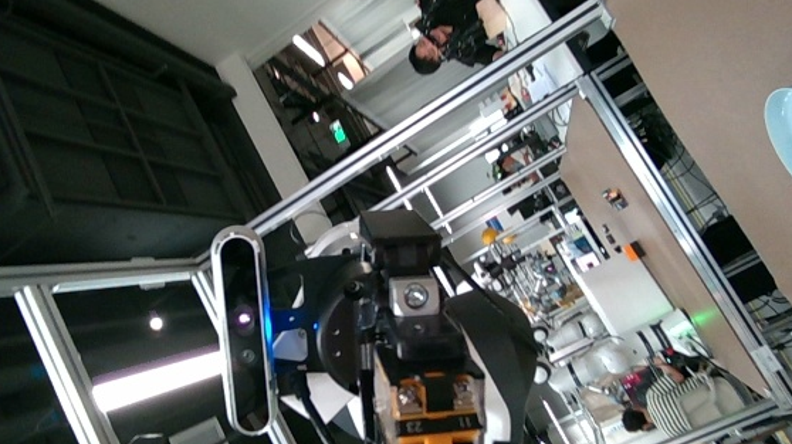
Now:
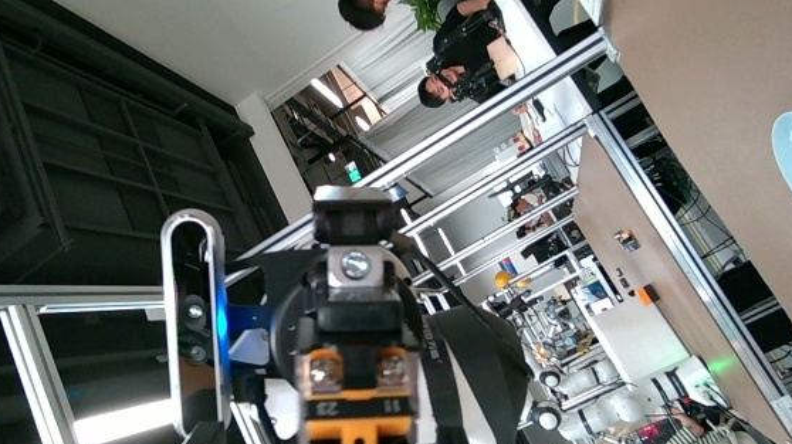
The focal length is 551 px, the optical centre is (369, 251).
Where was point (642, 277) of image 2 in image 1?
[628, 234]
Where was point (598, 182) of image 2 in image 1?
[586, 141]
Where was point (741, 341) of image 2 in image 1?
[723, 294]
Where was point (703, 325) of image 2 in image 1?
[687, 279]
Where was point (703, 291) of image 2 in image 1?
[688, 247]
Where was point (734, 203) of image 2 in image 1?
[723, 168]
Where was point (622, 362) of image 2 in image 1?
[608, 316]
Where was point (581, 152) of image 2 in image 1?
[570, 112]
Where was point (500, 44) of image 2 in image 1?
[489, 2]
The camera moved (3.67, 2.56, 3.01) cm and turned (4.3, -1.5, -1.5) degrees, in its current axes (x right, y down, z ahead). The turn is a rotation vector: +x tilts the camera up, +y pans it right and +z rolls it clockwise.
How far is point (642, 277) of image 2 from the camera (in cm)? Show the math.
Same point in image 1: (628, 234)
Lens distortion: small
Corrected for the turn = (628, 234) rotated by (-4.3, 1.5, 1.5) degrees = (646, 282)
Shift in y = 282 - 277 = 5 px, too small to triangulate
Depth by eye ≈ 251.2 cm
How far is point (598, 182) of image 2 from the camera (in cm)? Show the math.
Same point in image 1: (586, 141)
Lens distortion: small
Corrected for the turn = (586, 141) rotated by (-4.3, 1.5, 1.5) degrees = (602, 188)
Shift in y = 188 - 182 = 6 px, too small to triangulate
Depth by eye ≈ 227.5 cm
